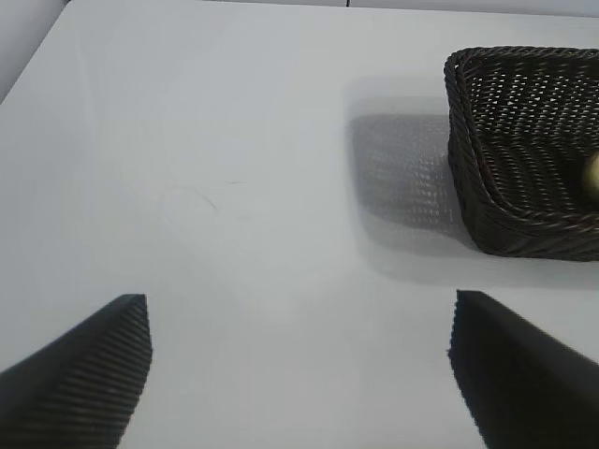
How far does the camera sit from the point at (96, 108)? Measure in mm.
517 mm
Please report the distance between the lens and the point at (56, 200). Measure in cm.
43.6 cm
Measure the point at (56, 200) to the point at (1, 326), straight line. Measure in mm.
123 mm
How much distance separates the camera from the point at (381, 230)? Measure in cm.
43.4 cm
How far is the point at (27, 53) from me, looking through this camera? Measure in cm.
60.1 cm
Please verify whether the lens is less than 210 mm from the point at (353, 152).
no
